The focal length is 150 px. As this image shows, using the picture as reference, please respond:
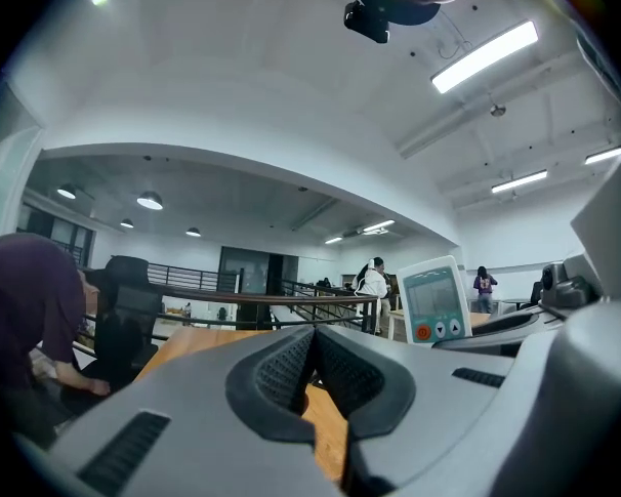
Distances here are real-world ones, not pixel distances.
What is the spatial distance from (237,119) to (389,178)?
2.289 m

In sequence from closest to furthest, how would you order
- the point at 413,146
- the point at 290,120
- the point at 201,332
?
the point at 201,332 < the point at 290,120 < the point at 413,146

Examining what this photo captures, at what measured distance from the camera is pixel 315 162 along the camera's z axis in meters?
1.617

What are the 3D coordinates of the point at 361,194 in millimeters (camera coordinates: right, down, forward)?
(641, -694, 1851)

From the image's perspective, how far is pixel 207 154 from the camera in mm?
1174

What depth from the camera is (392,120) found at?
204.9cm

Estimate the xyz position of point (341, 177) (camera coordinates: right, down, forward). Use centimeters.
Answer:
(37.2, -85.5, 175.1)

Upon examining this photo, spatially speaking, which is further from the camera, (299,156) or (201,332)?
(299,156)

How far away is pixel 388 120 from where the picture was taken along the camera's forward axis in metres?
2.066

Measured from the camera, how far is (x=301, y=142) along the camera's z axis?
1.582m

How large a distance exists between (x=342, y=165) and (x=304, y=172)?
1.937 feet

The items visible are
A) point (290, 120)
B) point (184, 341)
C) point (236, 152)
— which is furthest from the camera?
point (290, 120)

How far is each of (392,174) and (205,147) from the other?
2.657 meters

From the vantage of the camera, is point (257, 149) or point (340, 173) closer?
point (257, 149)

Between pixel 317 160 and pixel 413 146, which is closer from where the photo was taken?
pixel 317 160

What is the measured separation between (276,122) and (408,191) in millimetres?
2422

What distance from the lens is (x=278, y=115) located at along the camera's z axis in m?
1.503

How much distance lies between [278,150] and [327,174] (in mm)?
600

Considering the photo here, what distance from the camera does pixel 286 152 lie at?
148.1 centimetres

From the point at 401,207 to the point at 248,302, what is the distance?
249.8 centimetres

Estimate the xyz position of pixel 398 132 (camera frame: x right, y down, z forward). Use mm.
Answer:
(1612, -2176, 2252)

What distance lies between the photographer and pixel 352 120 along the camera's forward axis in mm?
2034

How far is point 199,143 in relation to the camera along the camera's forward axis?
1.103 m
